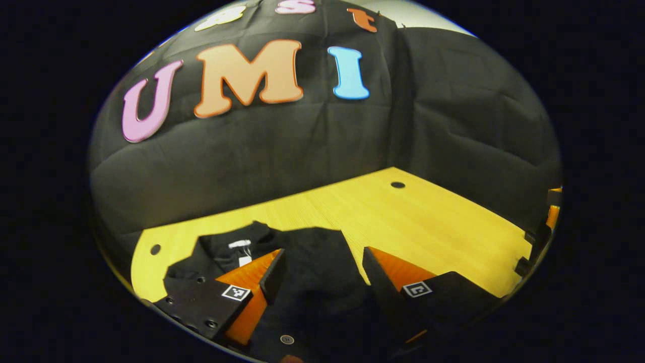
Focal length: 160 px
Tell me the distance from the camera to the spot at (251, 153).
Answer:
41.8 cm
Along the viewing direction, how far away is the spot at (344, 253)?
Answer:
27.6 cm
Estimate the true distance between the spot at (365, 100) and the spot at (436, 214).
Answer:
49.1 cm
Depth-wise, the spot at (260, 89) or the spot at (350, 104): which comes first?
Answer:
The spot at (260, 89)
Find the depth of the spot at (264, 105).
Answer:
37.3 cm
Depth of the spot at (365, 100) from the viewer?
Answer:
49.5 cm
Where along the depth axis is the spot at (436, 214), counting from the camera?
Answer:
35.2 cm
